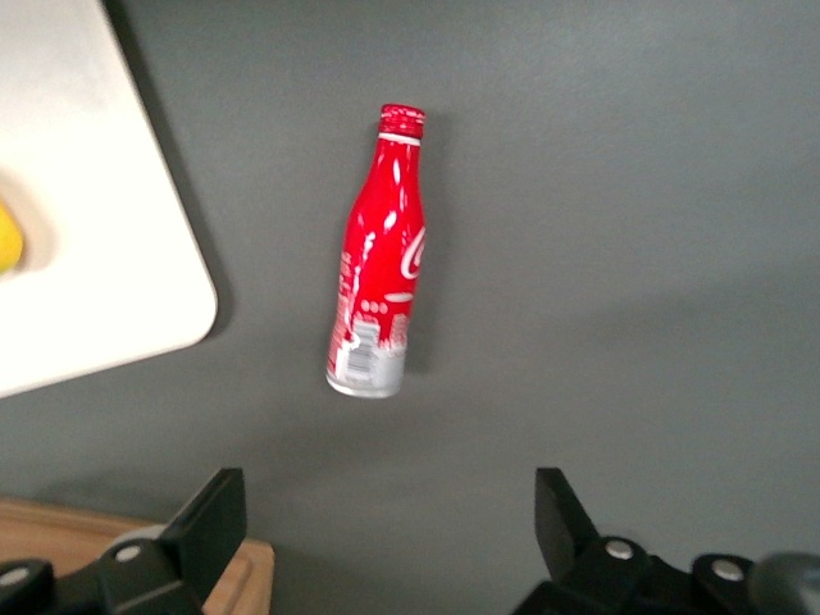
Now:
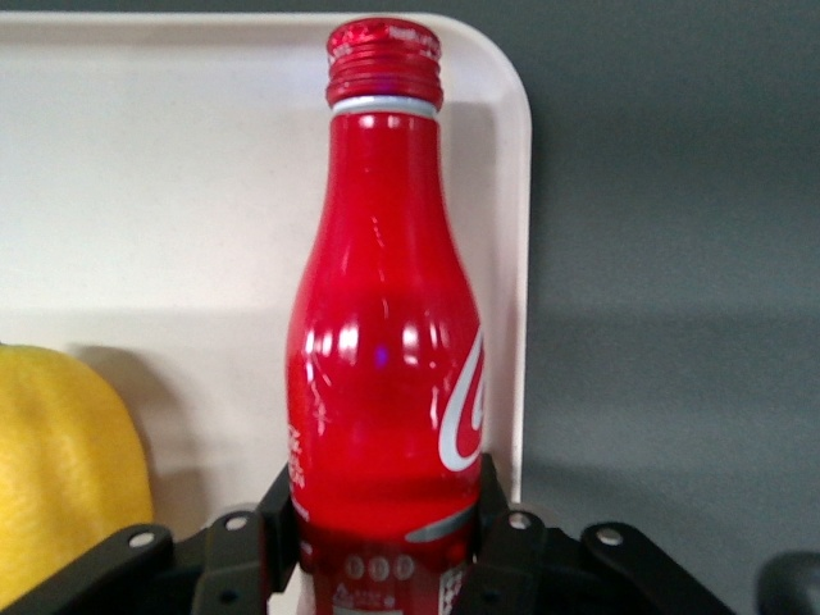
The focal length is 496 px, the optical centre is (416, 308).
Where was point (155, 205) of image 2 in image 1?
out of view
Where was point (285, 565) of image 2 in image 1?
on the gripper
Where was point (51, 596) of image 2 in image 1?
on the gripper
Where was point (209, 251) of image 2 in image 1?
out of view
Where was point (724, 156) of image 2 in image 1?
out of view
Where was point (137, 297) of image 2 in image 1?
out of view
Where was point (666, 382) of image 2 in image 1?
[223, 97]
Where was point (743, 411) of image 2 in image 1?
[264, 100]
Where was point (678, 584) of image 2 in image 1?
on the gripper
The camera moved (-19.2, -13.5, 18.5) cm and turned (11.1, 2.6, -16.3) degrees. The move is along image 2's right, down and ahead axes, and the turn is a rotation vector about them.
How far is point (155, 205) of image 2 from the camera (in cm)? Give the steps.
Same point in image 1: out of view, so can't triangulate
Depth ~ 16.4 cm
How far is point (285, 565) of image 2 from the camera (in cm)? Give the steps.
Same point in image 1: it moves with the camera, so can't triangulate
Depth ~ 11.9 cm
